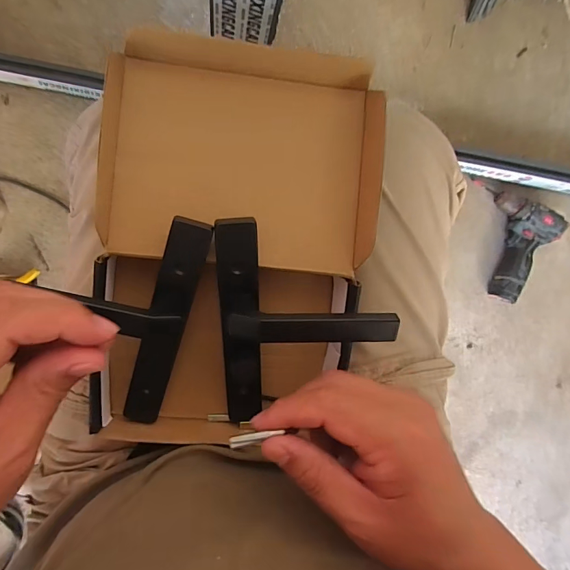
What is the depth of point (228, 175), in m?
0.259
